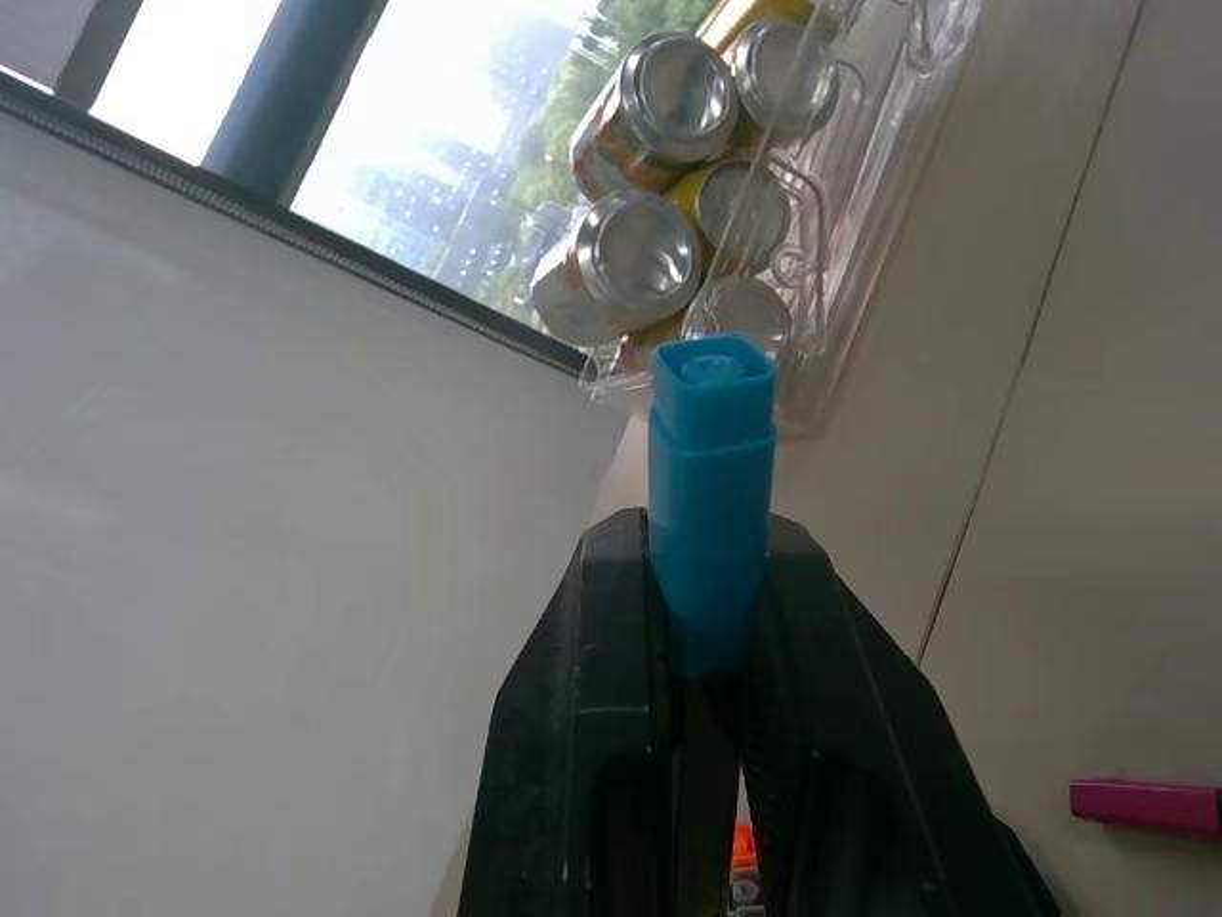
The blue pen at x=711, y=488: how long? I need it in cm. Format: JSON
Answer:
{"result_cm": 3.3}
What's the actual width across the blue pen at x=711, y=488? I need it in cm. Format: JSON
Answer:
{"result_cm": 1.1}
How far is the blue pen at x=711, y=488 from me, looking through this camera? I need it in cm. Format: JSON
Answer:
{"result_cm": 6.7}
